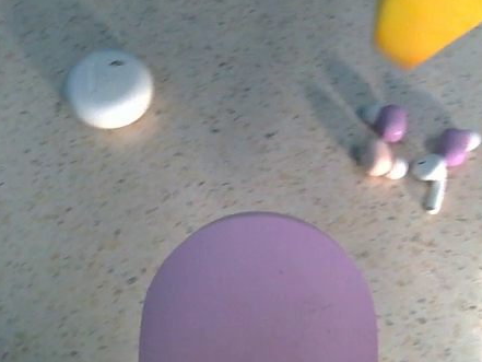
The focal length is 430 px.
[request] Of left or right, which half of the picture lacks the white case at pixel (109, 88)?
[reply] right
[request] If I push the white case at pixel (109, 88) from its left side, will it move toward the centre or away from the centre of the photo?
[reply] toward the centre
